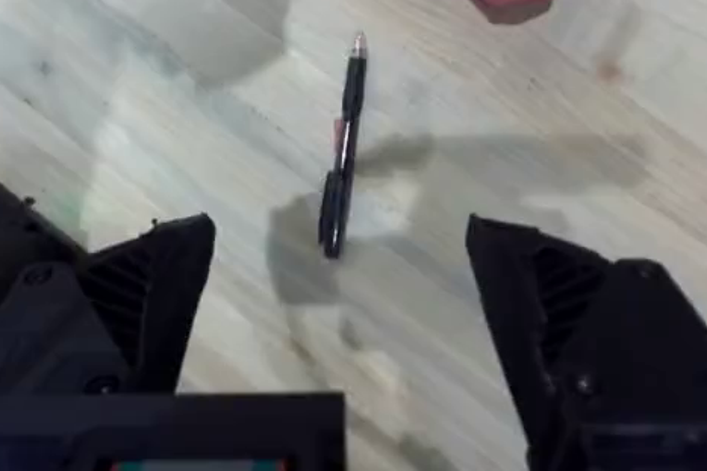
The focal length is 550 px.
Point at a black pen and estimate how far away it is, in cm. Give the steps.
Pixel: (341, 146)
Endpoints: (327, 258), (362, 32)
Span in pixels = sqrt((362 - 327)^2 + (258 - 32)^2) = 229 px
Real span ≈ 14.6 cm
Distance from the camera = focal length * real span / span in pixels = 550 * 14.6 / 229 = 35.1 cm
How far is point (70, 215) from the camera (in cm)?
39.2
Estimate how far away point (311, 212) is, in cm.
36.6
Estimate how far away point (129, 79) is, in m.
0.378
